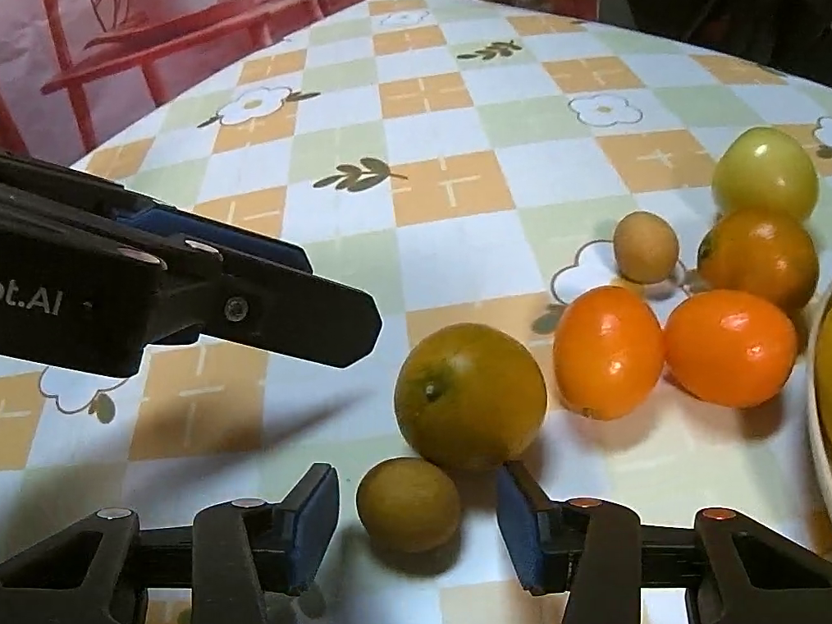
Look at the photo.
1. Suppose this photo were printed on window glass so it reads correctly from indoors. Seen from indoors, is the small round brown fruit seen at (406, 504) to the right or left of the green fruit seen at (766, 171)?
left
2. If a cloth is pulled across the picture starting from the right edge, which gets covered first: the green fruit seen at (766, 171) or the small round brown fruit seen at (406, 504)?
the green fruit
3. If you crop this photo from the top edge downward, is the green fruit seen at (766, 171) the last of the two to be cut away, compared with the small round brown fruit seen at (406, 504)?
no
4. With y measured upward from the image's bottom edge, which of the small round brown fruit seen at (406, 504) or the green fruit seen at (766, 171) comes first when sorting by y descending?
the green fruit
